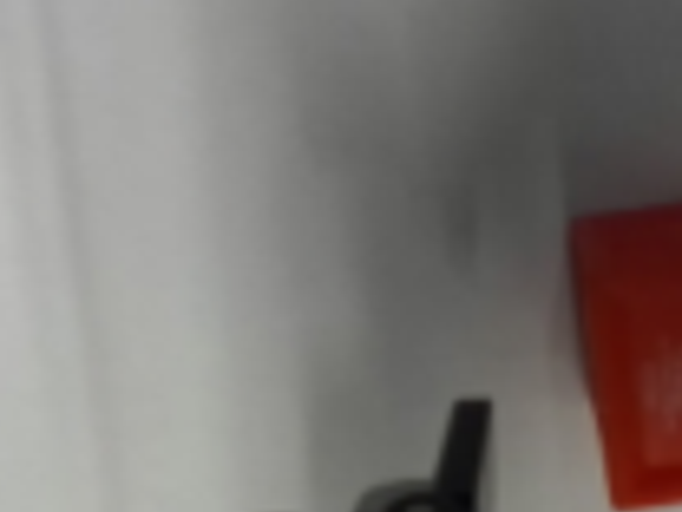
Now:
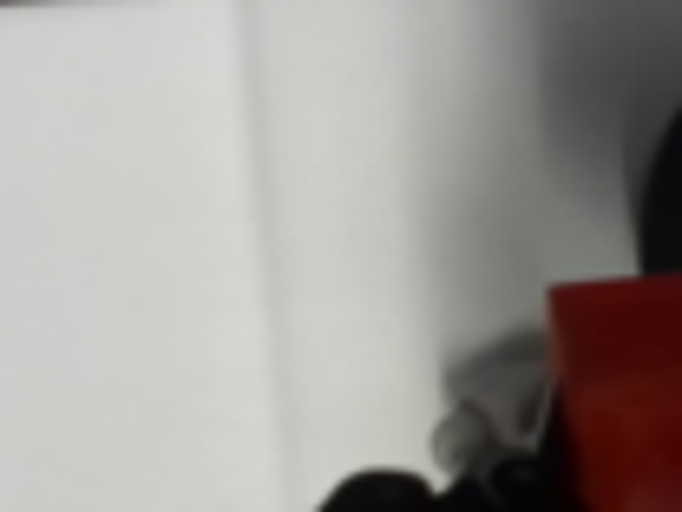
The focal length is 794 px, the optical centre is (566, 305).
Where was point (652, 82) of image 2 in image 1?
out of view
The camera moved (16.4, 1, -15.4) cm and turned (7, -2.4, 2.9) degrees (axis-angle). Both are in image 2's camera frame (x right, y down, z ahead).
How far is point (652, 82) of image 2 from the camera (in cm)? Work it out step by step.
In image 1: out of view, so can't triangulate
Estimated depth: about 34.2 cm
